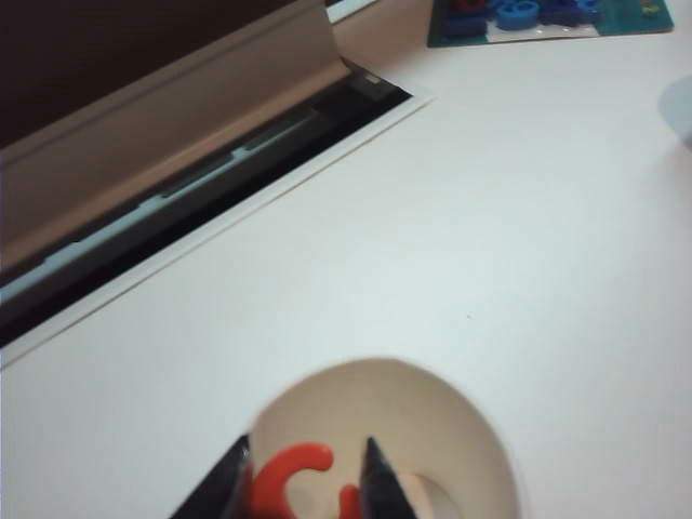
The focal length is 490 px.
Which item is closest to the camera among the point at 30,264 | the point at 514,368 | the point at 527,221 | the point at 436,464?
the point at 436,464

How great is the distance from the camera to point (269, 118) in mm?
377

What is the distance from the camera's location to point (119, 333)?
271 mm

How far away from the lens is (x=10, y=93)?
319 mm

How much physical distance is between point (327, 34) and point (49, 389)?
31.4cm

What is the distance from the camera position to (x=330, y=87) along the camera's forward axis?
38.9 cm

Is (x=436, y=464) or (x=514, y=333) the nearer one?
(x=436, y=464)

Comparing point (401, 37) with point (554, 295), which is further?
point (401, 37)

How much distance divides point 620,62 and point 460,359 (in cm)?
25.8

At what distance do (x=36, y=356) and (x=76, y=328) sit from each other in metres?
0.024

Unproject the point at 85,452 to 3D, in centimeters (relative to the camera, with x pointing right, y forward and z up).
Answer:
(-12.6, 23.0, -9.0)

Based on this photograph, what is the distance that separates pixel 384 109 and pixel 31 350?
270mm

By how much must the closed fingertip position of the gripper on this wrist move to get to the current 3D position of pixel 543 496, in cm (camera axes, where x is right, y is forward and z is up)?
(8.1, 9.3, -5.2)

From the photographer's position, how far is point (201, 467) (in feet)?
0.710

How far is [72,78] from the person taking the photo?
33.7 centimetres

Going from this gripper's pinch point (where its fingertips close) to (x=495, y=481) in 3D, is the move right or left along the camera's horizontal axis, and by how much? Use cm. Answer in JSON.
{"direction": "right", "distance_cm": 4.6}

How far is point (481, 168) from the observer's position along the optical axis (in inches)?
11.94

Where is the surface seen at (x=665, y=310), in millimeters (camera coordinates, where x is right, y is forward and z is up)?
(142, 226, -23)

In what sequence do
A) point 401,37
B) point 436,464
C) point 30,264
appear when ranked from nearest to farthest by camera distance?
1. point 436,464
2. point 30,264
3. point 401,37

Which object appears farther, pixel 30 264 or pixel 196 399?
pixel 30 264

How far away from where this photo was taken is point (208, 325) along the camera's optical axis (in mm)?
264

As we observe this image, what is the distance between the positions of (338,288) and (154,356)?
10.3 centimetres

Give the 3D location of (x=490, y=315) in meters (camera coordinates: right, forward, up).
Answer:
(0.066, 0.239, -0.027)

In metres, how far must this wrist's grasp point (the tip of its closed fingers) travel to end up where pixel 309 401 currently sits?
0.049

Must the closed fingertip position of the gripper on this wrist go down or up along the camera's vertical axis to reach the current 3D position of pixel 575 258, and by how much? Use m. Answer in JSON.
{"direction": "up", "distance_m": 0.039}

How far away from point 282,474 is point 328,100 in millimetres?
324

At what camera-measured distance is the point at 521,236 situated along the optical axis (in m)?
0.266
